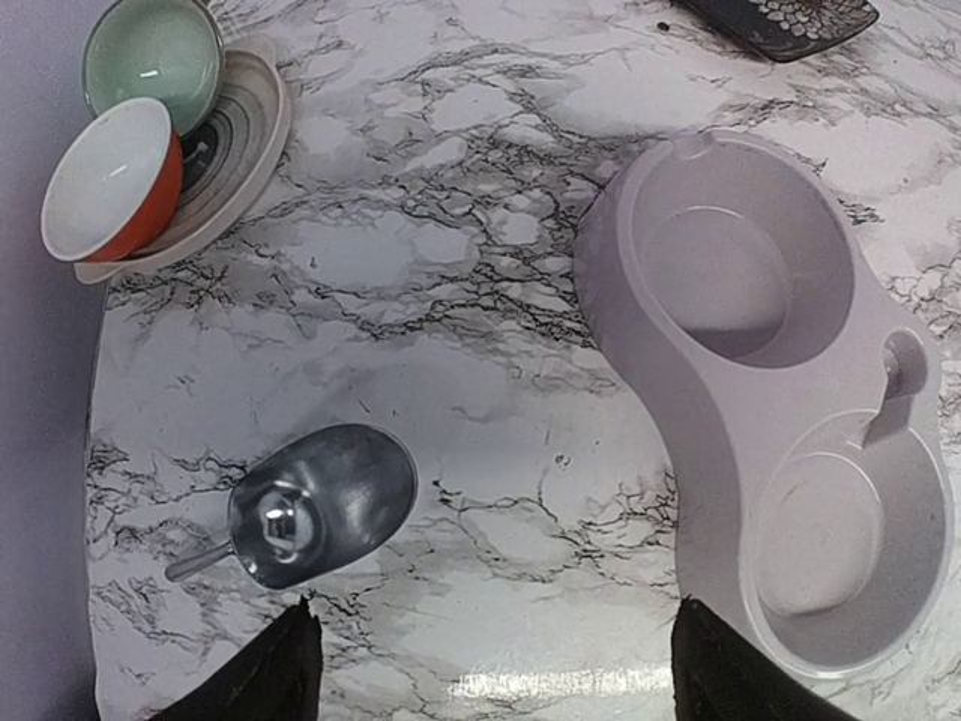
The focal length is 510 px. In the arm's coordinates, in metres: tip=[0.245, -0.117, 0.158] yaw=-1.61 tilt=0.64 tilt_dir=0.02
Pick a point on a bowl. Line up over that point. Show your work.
Bowl: pixel (114, 187)
Where the gripper would land: (509, 541)
Error right in the image ≈ -0.254 m
Error up in the image ≈ 0.208 m
Image right, in the arm's axes = (cos(yaw), sin(yaw)) = (cos(-1.61), sin(-1.61)) = (-0.039, -0.999)
Image up, in the arm's axes = (-sin(yaw), cos(yaw)) = (0.999, -0.039)
Move = error right · image right + error up · image up = -0.254 · (-0.039, -0.999) + 0.208 · (0.999, -0.039) = (0.218, 0.246) m
New position = tip + move = (0.245, -0.117) + (0.218, 0.246) = (0.463, 0.129) m
Length of the move = √(0.218² + 0.246²) = 0.329 m
Lined up to begin with (within 0.02 m)? 0.329 ≥ 0.02, so no
